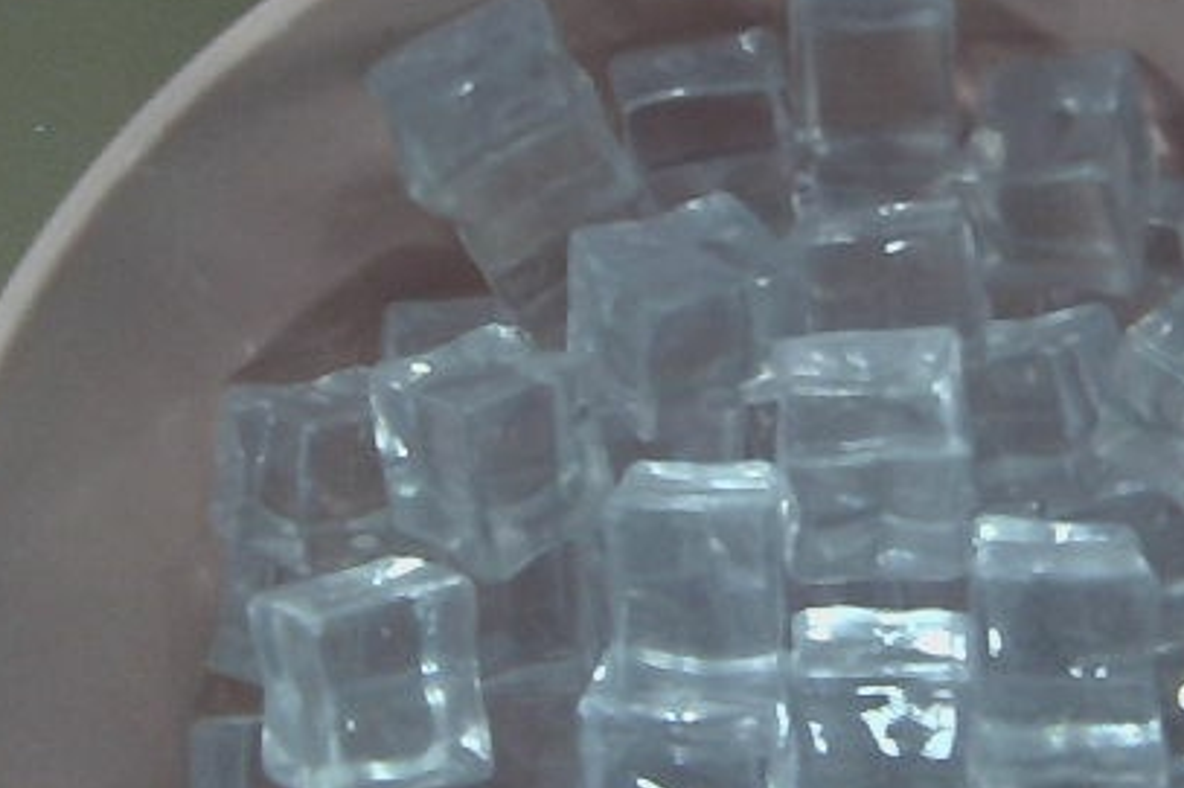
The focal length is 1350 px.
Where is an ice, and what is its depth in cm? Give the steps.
Location: (373, 725)
Edges: (265, 702), (479, 679)
Apparent span = √((479 - 265)² + (702 - 679)²) = 215 px
Real span ≈ 2.5 cm
Depth = focal length · real span / apparent span = 1350 · 2.5 / 215 = 15.7 cm
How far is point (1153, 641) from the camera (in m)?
0.157
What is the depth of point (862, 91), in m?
0.165
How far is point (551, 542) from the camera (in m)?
0.164
